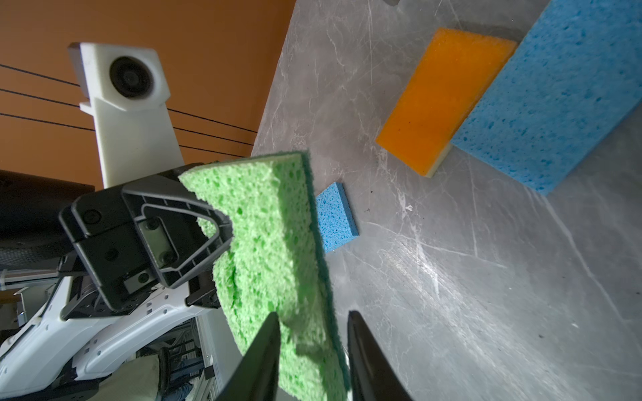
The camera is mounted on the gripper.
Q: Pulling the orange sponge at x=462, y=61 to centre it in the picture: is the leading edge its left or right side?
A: left
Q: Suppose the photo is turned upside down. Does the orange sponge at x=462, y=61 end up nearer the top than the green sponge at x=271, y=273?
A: no
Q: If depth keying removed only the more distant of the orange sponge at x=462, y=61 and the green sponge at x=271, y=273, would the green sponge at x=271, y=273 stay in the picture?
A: yes
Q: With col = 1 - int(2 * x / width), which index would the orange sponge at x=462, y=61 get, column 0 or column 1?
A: column 0
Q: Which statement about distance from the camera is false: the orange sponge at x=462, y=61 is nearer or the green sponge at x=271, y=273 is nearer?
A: the orange sponge is nearer
